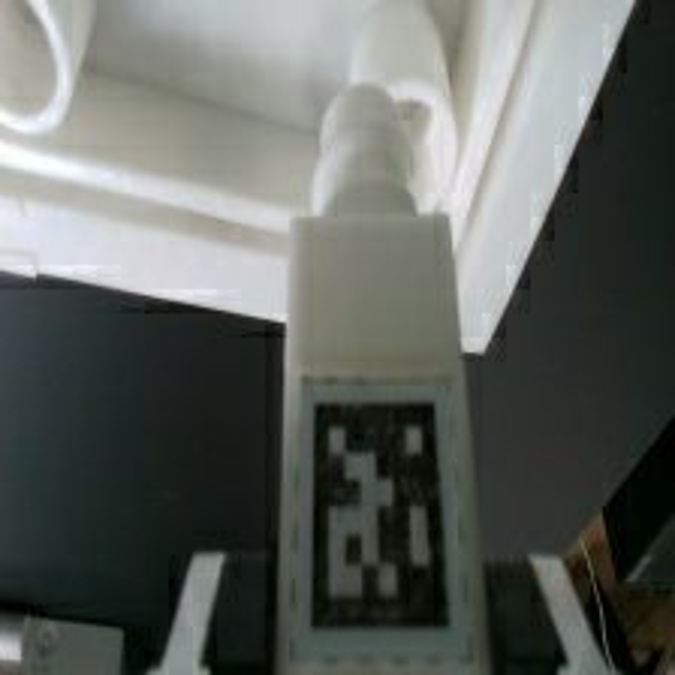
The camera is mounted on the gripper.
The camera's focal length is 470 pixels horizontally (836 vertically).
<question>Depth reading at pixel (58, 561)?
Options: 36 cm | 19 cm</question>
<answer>36 cm</answer>
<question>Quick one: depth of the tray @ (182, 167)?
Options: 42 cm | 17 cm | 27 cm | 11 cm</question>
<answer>17 cm</answer>
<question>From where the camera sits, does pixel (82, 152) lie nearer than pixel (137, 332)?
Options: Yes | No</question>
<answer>Yes</answer>
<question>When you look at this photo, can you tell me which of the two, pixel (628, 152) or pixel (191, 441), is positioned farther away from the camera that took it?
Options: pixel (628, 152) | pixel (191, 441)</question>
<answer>pixel (191, 441)</answer>
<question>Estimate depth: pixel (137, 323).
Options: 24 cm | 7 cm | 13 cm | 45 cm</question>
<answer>24 cm</answer>
